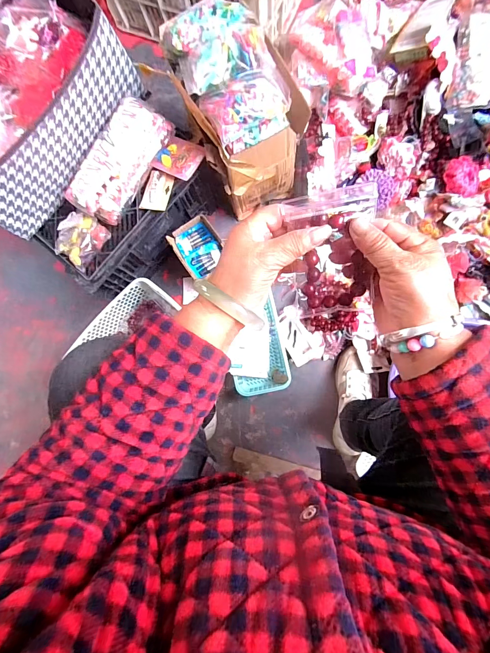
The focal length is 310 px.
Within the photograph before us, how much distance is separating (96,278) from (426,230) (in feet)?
2.491

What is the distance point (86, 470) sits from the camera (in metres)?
0.240

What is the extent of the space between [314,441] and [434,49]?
0.937 metres

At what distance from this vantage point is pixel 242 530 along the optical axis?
207 millimetres

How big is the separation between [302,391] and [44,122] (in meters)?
0.714

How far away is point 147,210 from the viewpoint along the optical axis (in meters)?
0.638

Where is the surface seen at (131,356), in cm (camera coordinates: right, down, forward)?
(-9.5, 2.5, 25.9)

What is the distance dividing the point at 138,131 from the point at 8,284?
0.605 metres

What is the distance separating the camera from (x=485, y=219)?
0.725 metres

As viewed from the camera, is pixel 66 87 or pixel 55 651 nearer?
pixel 55 651

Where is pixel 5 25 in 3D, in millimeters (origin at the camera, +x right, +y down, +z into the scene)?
(-417, -524, 539)

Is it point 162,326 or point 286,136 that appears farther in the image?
point 286,136

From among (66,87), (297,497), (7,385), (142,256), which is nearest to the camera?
(297,497)

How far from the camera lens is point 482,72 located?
0.715 meters

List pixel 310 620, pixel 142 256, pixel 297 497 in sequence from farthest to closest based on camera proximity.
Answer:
pixel 142 256
pixel 297 497
pixel 310 620

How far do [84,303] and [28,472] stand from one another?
2.133 ft

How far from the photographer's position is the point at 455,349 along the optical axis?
22.7cm

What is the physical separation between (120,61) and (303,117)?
0.346m

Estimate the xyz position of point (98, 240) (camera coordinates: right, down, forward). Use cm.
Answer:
(-28.7, -16.8, 60.5)

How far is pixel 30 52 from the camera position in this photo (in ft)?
1.692

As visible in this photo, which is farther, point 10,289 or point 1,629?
point 10,289

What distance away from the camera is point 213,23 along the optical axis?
525 millimetres

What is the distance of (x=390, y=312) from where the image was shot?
0.258 meters
